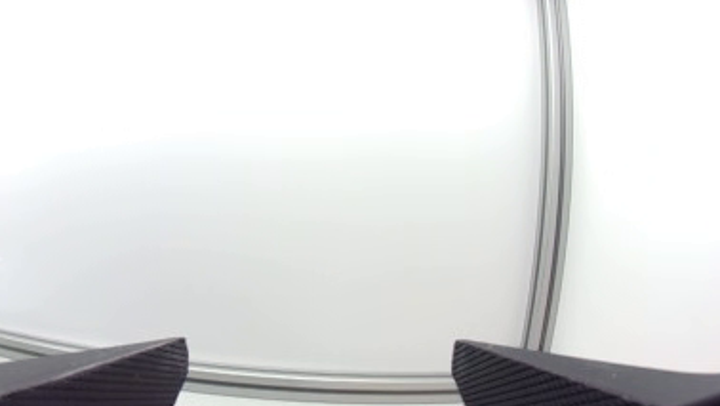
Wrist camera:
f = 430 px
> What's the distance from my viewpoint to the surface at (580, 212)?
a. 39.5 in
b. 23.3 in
b. 23.3 in
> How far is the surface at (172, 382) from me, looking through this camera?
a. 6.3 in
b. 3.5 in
b. 3.5 in
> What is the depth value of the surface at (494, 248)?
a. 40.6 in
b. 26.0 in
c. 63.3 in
b. 26.0 in
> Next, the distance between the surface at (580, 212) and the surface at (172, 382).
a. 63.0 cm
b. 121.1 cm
a. 63.0 cm
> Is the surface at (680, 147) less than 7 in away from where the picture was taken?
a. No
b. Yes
a. No
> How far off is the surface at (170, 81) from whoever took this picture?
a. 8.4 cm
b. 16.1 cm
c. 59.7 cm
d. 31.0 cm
c. 59.7 cm
